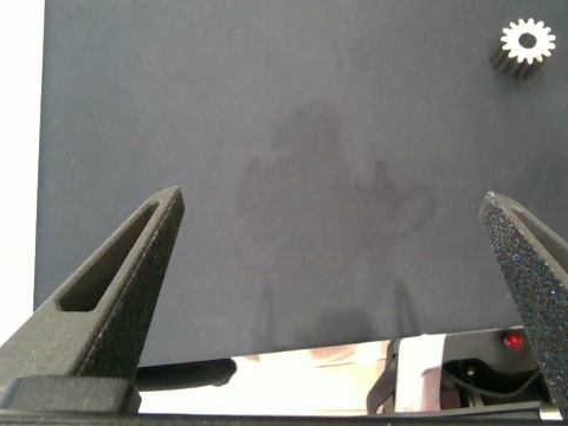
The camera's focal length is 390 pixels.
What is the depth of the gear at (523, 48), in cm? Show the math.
Physical size: about 3.8 cm
Endpoints: (500, 39), (544, 56)
Size in the image = sqrt((544 - 500)^2 + (56 - 39)^2) = 47 px
Distance = focal length * physical size / size in the image = 390 * 3.8 / 47 = 31.5 cm
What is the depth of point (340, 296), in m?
0.31
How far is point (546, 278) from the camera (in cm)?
9.1
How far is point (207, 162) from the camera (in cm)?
34.4
